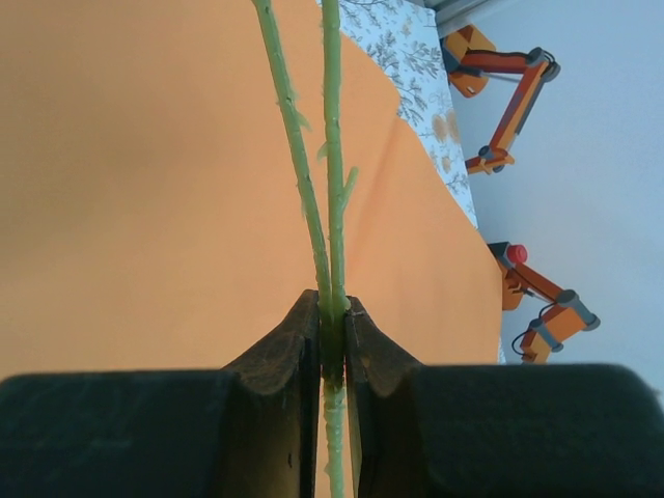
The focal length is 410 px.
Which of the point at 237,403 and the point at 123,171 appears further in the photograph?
the point at 123,171

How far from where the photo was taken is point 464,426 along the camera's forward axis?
0.099 feet

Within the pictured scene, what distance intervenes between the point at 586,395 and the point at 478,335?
0.440 metres

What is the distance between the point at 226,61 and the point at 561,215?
1.361ft

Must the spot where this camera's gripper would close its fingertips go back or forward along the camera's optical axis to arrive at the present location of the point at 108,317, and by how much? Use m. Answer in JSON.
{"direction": "forward", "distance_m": 0.024}

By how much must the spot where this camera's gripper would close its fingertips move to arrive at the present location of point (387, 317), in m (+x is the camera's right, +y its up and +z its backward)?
(0.046, -0.035, -0.171)

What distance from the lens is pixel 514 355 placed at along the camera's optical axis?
0.550 m

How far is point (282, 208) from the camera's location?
251 millimetres

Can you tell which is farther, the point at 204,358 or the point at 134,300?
the point at 204,358

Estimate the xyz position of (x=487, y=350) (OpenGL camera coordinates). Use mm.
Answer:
(177, -112, -451)

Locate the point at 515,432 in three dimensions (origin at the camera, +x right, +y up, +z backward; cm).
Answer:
(1.4, -1.4, -3.0)

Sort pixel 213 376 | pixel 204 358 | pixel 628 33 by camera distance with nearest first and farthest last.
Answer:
1. pixel 213 376
2. pixel 204 358
3. pixel 628 33

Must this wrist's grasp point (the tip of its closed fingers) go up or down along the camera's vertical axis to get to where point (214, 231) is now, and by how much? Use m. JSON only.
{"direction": "up", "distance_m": 0.028}

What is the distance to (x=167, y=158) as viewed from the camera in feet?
0.658

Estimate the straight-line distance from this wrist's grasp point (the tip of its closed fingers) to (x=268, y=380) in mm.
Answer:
77

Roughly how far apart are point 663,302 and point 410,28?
39.3 centimetres

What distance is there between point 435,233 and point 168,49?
0.899ft

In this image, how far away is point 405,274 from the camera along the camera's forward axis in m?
0.344

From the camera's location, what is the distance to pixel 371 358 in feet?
0.284

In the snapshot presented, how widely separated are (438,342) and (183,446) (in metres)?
0.368

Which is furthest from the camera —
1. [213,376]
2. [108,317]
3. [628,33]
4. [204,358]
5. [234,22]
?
[628,33]

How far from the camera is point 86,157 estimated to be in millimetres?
173

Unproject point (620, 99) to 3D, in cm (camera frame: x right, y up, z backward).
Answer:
(29.9, 15.4, -41.0)

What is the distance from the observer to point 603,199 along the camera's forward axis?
17.39 inches

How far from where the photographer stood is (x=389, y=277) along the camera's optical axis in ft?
1.073

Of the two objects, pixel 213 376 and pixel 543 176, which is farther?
pixel 543 176

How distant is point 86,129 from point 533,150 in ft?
1.516
